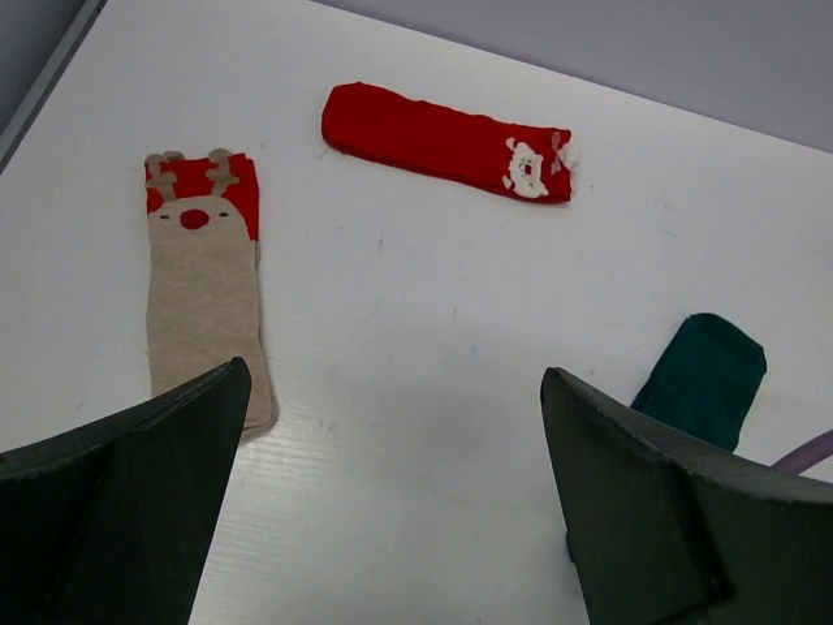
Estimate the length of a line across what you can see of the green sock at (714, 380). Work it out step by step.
True span ≈ 9.0 cm
Endpoints: (661, 356), (752, 398)
Span in pixels = sqrt((752 - 661)^2 + (398 - 356)^2) = 100 px
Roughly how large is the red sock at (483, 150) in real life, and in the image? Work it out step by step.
True span ≈ 23.8 cm
Endpoints: (322, 114), (572, 171)
Span in pixels = sqrt((572 - 322)^2 + (171 - 114)^2) = 256 px
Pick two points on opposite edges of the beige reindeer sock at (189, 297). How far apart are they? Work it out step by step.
True span ≈ 7.7 cm
Endpoints: (149, 301), (258, 291)
Span in pixels = sqrt((258 - 149)^2 + (301 - 291)^2) = 109 px
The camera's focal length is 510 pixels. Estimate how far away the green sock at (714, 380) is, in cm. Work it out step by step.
Distance = focal length * true span / span in pixels = 510 * 9.0 / 100 = 45.9 cm
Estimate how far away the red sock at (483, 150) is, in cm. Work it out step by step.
Distance = focal length * true span / span in pixels = 510 * 23.8 / 256 = 47.4 cm
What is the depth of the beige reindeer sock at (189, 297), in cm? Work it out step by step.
Distance = focal length * true span / span in pixels = 510 * 7.7 / 109 = 36.0 cm
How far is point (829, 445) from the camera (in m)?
0.438
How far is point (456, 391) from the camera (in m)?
0.398
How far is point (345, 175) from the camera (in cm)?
45.3
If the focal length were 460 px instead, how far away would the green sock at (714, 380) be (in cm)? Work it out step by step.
Distance = focal length * true span / span in pixels = 460 * 9.0 / 100 = 41.4 cm
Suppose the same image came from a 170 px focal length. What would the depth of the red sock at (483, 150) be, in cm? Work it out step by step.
Distance = focal length * true span / span in pixels = 170 * 23.8 / 256 = 15.8 cm
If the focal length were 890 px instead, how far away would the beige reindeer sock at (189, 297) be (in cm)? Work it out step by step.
Distance = focal length * true span / span in pixels = 890 * 7.7 / 109 = 62.9 cm
